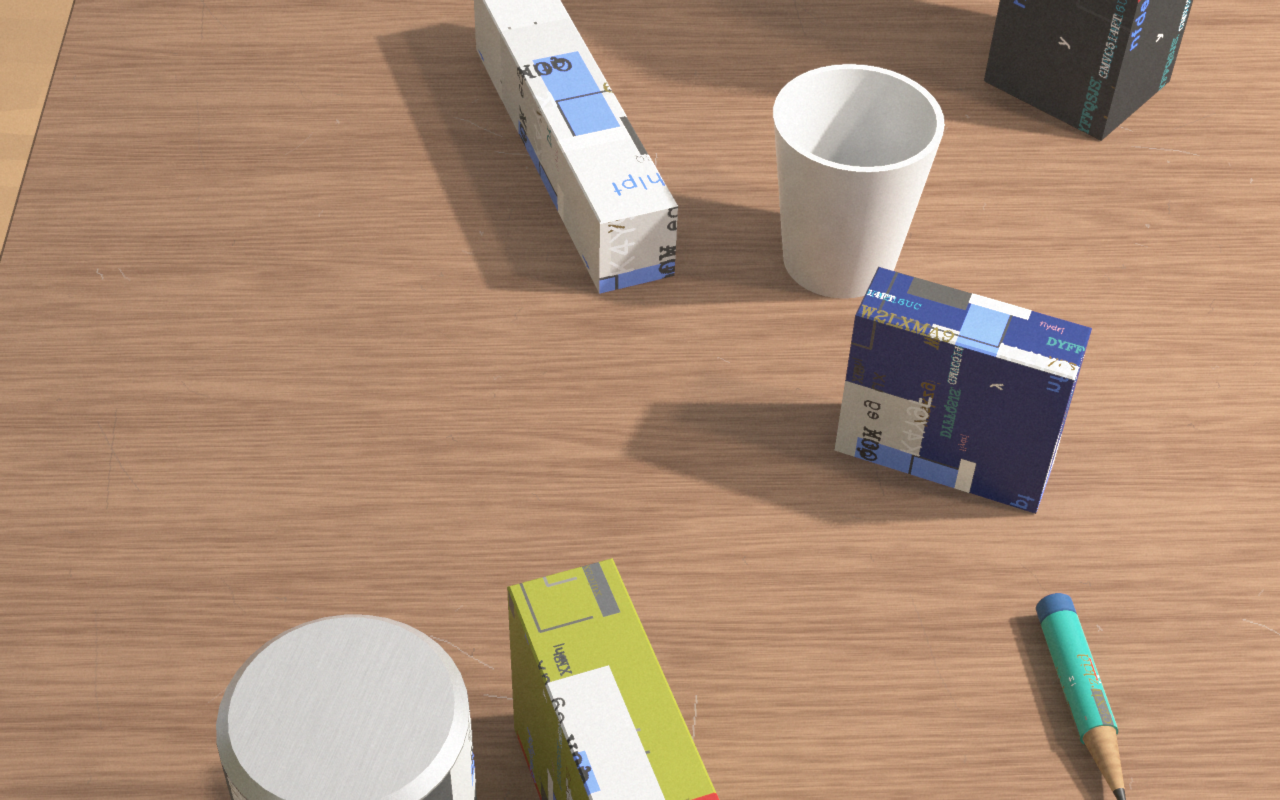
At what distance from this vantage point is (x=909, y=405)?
0.721 m

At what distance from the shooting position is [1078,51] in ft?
2.879

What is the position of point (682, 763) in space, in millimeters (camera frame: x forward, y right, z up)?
(555, 13, -110)

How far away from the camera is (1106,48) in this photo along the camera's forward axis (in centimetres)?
86.5

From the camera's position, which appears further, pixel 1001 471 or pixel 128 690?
pixel 1001 471

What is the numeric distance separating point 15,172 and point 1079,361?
1414 mm

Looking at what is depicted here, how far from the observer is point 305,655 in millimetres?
550

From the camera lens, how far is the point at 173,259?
82.7cm

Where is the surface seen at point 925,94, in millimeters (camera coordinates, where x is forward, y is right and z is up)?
(787, 123, 131)

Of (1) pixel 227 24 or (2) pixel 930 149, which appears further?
(1) pixel 227 24

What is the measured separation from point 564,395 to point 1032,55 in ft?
1.001

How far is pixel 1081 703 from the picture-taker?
0.661 metres

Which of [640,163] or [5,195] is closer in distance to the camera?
[640,163]

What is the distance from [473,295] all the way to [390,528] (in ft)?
0.444

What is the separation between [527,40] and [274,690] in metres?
0.423

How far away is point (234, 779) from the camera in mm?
525

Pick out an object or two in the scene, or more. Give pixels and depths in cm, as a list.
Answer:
- box (579,141): 82.3 cm
- marker (1082,686): 66.5 cm

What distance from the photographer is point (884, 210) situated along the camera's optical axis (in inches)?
30.47
